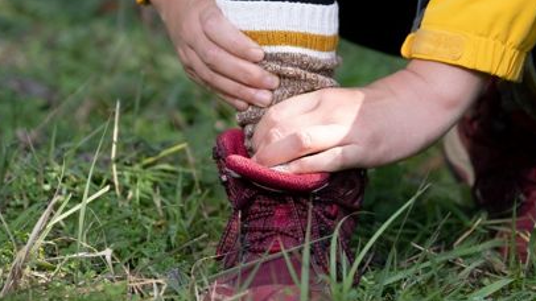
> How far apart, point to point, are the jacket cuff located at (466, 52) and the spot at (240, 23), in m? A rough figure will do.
0.19 meters
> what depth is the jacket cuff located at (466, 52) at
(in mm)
1414 millimeters
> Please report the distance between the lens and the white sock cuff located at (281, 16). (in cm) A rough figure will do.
145 centimeters
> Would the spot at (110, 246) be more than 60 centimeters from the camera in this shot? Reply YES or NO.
YES
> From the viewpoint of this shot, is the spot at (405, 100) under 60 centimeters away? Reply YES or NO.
NO
